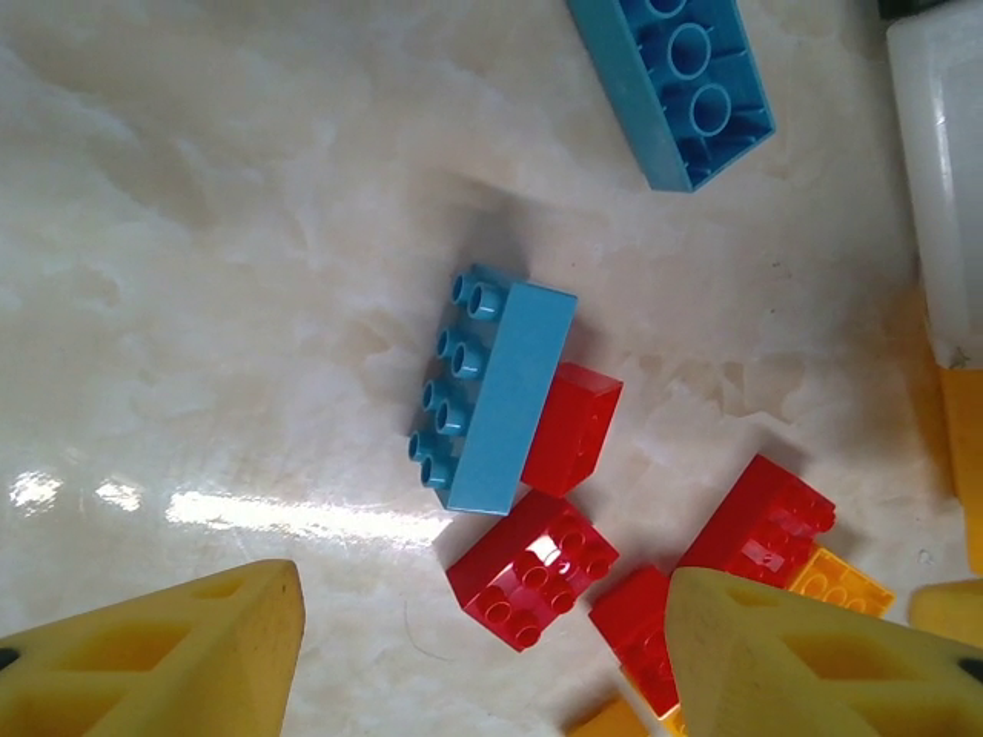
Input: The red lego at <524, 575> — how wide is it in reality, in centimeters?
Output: 5 cm wide.
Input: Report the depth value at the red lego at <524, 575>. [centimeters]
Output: 19 cm, roughly.
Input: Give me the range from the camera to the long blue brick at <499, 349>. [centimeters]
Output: Depth: 15 cm.
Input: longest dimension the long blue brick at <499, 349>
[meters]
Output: Around 0.06 m long.
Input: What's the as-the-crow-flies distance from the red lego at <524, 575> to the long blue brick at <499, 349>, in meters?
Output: They're about 0.08 m apart.
